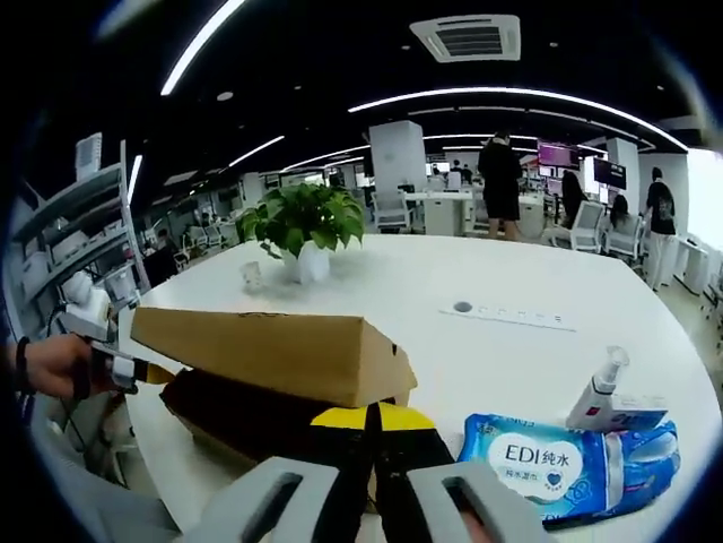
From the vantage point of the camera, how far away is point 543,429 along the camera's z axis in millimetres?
168

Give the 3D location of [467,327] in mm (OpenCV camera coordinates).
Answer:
(174, 69, 411)

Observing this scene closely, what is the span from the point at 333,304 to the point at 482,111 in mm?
5984

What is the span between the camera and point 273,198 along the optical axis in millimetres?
537

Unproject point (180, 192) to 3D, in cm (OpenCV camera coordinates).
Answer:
(-460.3, -233.5, 398.5)

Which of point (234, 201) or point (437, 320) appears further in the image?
point (234, 201)

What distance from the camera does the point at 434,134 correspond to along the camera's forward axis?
4901mm

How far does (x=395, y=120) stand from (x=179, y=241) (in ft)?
18.433

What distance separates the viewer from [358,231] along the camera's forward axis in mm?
653

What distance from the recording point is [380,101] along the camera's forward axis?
123.31 inches

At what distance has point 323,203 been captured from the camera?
0.606m

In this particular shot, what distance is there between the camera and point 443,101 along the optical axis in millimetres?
3557

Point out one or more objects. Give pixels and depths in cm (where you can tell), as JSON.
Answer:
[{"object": "white pump bottle", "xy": [604, 390]}, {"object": "lid", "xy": [271, 351]}, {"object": "socket strip", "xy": [508, 315], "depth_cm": 42.3}]

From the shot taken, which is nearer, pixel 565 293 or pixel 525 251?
pixel 565 293

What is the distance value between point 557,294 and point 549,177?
3.006 metres

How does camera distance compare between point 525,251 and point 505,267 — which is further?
point 525,251

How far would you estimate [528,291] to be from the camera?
493 mm

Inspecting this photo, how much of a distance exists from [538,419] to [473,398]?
3.76 inches
